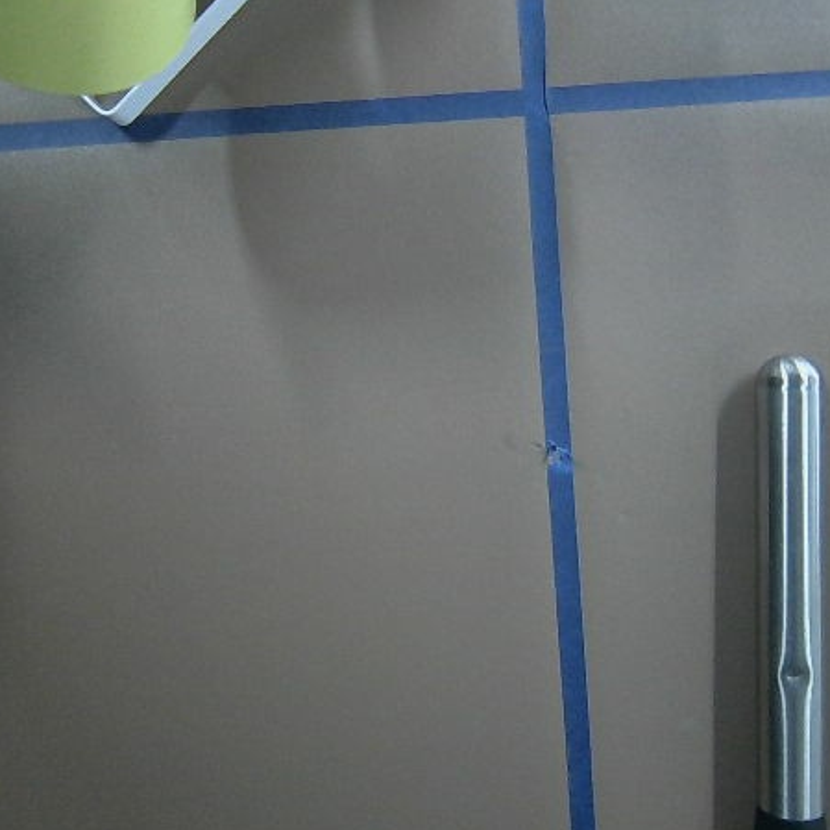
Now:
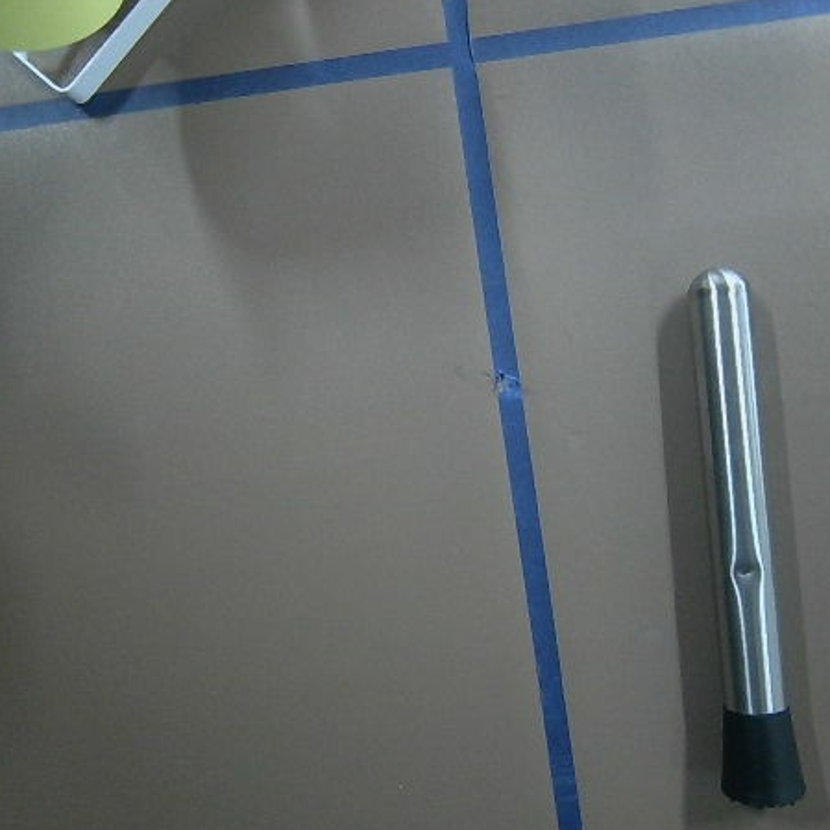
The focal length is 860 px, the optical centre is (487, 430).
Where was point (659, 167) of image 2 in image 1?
[735, 240]
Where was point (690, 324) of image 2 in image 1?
[756, 411]
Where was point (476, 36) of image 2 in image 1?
[552, 85]
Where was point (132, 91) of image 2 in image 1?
[179, 116]
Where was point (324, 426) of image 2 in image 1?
[362, 487]
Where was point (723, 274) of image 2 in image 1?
[796, 363]
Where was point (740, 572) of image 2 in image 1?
[787, 674]
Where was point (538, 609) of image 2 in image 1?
[572, 691]
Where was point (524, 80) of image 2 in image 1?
[600, 136]
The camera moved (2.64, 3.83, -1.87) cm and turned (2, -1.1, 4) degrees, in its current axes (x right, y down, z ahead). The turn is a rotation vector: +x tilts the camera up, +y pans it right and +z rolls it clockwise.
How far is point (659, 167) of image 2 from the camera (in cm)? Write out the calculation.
Same point in image 1: (735, 240)
Lens distortion: small
Corrected for the turn = (735, 240) rotated by (-2, 1.1, -4) degrees = (738, 253)
Disparity in y = 253 - 167 = 86 px
Pixels from centre = 253 - 430 = -177 px
Depth = (focal length * move down - pixels from centre * move ahead) / disparity = (860 * 3.83 - (-177) * (-1.87)) / 86 = (3293.8 - 330.99) / 86 = 2962.81 / 86 = 34.5 cm
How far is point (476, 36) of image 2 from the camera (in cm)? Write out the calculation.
Same point in image 1: (552, 85)
Lens distortion: small
Corrected for the turn = (552, 85) rotated by (-2, 1.1, -4) degrees = (545, 115)
Disparity in y = 115 - 36 = 79 px
Pixels from centre = 115 - 430 = -315 px
Depth = (focal length * move down - pixels from centre * move ahead) / disparity = (860 * 3.83 - (-315) * (-1.87)) / 79 = (3293.8 - 589.05) / 79 = 2704.75 / 79 = 34.2 cm
